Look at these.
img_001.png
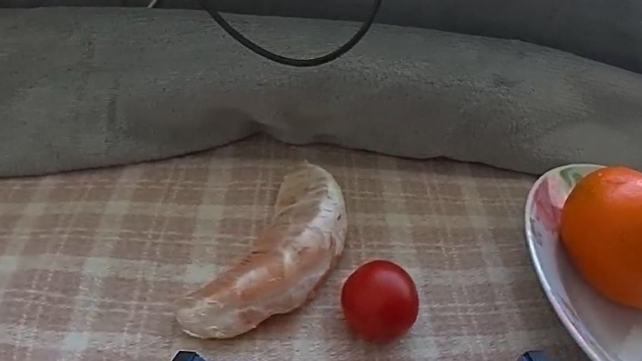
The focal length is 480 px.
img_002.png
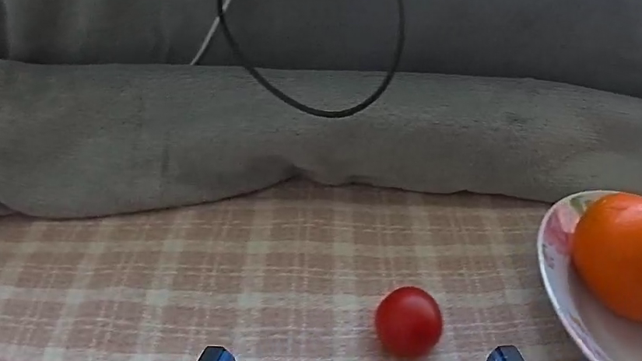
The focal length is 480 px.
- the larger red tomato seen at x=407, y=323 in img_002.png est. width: 32 millimeters.
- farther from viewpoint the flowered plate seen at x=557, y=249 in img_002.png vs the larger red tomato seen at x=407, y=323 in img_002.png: The flowered plate.
